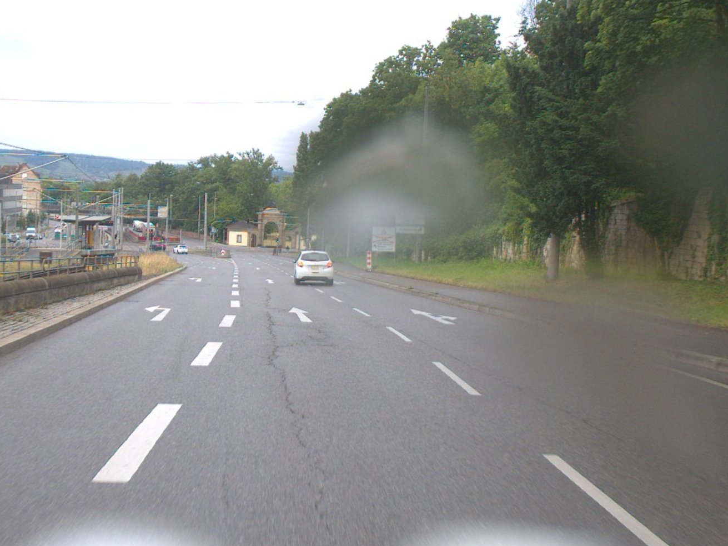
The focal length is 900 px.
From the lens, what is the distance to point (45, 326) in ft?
49.4

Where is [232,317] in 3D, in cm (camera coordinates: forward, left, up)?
(1931, 284, -92)

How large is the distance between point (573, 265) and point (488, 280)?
5.35 m

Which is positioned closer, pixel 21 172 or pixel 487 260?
pixel 487 260

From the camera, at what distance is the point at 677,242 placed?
1157 inches

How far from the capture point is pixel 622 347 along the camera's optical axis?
14683 mm

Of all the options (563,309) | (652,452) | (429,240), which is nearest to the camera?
(652,452)

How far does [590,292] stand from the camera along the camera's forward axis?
25.3 metres

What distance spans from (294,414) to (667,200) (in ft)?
71.5

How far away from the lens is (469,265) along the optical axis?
4495 cm

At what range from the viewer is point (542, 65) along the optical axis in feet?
101

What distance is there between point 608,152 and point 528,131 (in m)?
6.51

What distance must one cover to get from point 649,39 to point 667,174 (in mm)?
3903

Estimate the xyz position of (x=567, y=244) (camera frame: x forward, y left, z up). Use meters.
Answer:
(38.76, -8.62, 1.17)

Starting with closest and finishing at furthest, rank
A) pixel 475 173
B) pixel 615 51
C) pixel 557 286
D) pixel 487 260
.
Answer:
pixel 615 51, pixel 557 286, pixel 487 260, pixel 475 173

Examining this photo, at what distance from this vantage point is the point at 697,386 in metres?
10.6

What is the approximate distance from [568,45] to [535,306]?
1127 cm

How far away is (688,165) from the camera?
1248 inches

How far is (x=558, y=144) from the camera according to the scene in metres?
27.8

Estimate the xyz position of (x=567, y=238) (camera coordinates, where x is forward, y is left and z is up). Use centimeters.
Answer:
(3885, -863, 143)

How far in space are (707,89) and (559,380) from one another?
78.5 feet

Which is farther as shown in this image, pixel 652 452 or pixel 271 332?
pixel 271 332
